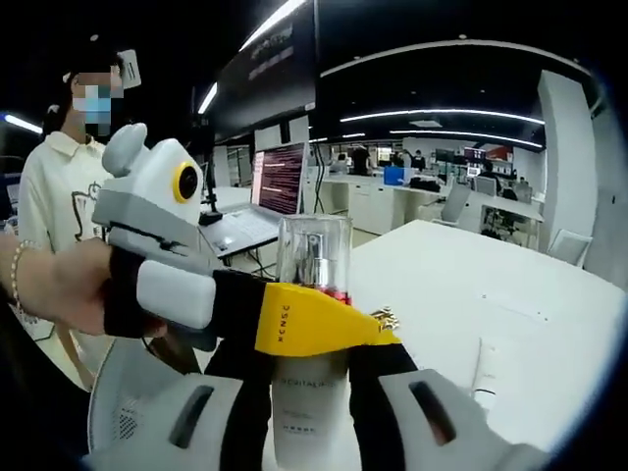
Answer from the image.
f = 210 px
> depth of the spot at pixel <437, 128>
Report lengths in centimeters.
Approximately 482.3 centimeters.
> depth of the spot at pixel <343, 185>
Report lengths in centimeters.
Approximately 392.8 centimeters.
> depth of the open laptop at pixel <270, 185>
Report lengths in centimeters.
Approximately 71.2 centimeters.
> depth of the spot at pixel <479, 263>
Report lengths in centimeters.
Approximately 55.5 centimeters.
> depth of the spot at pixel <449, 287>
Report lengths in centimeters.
Approximately 47.2 centimeters.
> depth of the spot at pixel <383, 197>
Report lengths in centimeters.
Approximately 265.9 centimeters.
